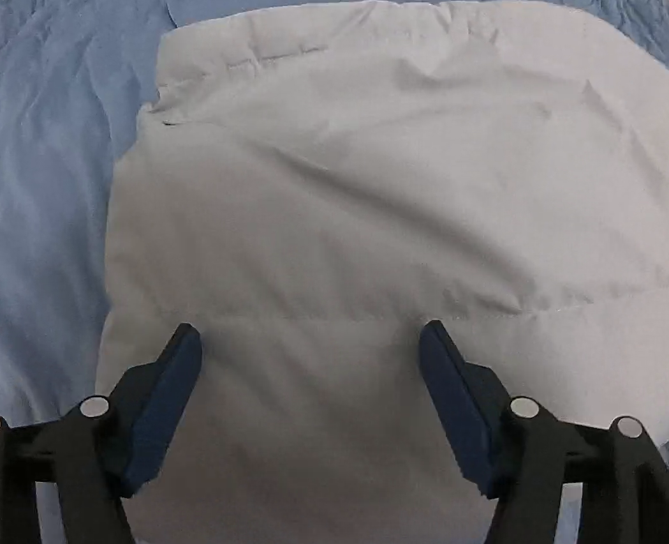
The actual distance between point (131, 48) and point (27, 313) is close to 38.4 cm.
The actual distance between point (57, 306) and point (81, 28) is close to 50.5 cm.
The actual distance between point (60, 283) and point (90, 30) is close to 46.8 cm.
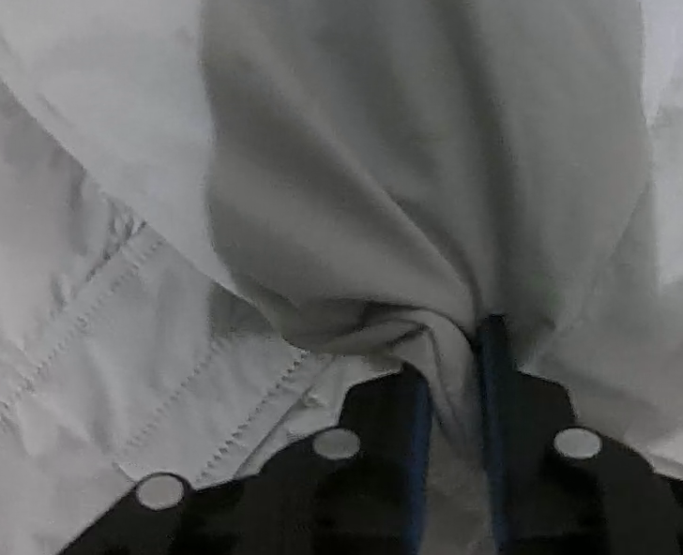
The actual distance between point (16, 11) and point (225, 97) is close to 6.8 cm.
The actual distance between point (445, 225) and point (95, 277) is close to 9.7 cm.
The actual distance between point (569, 13) and point (479, 112) is close to 3.3 cm.
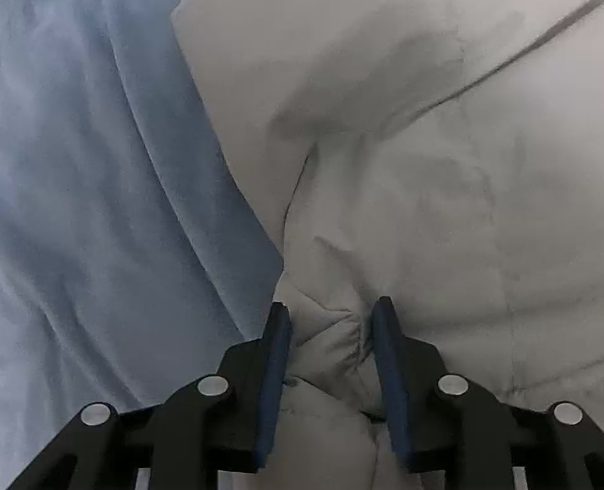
The actual distance between point (105, 131) and point (413, 276) is close to 18.5 cm.
The actual distance between point (265, 453) and point (334, 361) is close to 4.8 cm.
The actual distance between point (550, 83) and point (10, 396) is close to 32.1 cm.
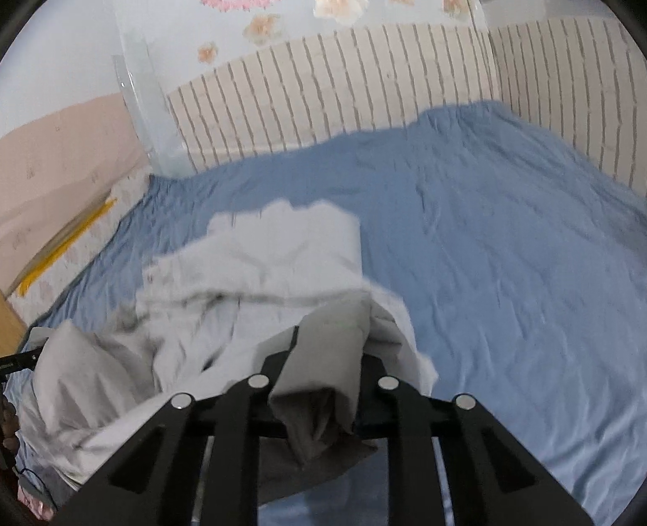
The actual distance between point (179, 443) and point (253, 159) is close to 129.1 cm.
The actual distance between point (397, 55) and point (291, 73) is close to 53.8 cm.
The actual distance between point (416, 166) and point (479, 108) is close to 70.2 cm.
